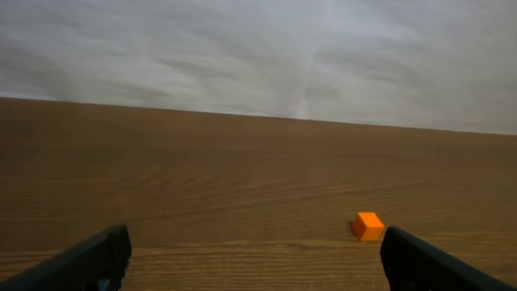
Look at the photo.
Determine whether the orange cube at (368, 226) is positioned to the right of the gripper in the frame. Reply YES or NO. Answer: YES.
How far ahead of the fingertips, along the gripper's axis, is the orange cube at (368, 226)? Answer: 192 millimeters.
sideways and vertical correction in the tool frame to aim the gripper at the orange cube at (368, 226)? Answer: Right: 137 millimeters / down: 168 millimeters.
